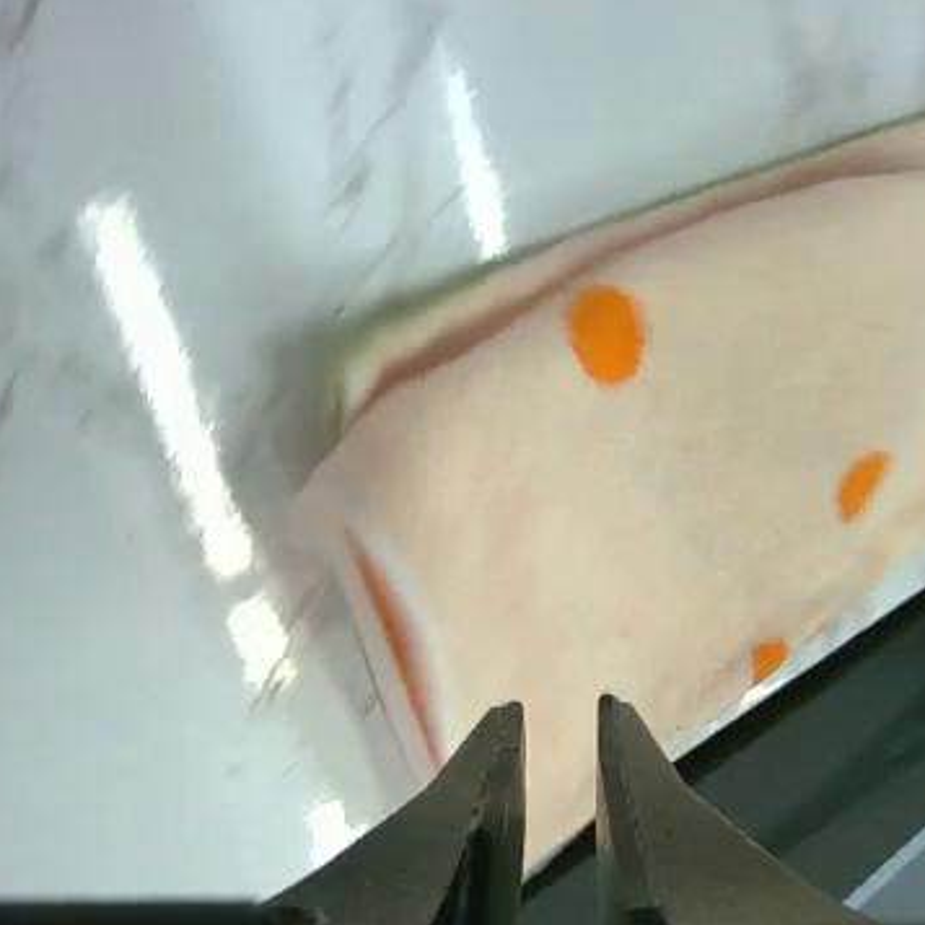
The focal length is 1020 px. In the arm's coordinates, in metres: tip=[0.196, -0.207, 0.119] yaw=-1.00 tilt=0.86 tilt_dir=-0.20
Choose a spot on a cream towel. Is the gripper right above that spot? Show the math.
Cream towel: at (623, 467)
Spot straight below the gripper: (261, 573)
Offset right in the image ≈ 0.097 m
Offset up in the image ≈ 0.015 m
Image right, in the arm's axes = (cos(yaw), sin(yaw)) = (cos(-1.00), sin(-1.00)) = (0.540, -0.841)
Image up, in the arm's axes = (-sin(yaw), cos(yaw)) = (0.841, 0.540)
Move = offset right · image right + offset up · image up = 0.097 · (0.540, -0.841) + 0.015 · (0.841, 0.540) = (0.065, -0.073) m
Target = tip + move = (0.196, -0.207) + (0.065, -0.073) = (0.261, -0.280) m
Distance to move = √(0.065² + (-0.073)²) = 0.098 m
Lined up (within 0.02 m)? 0.098 ≥ 0.02, so no
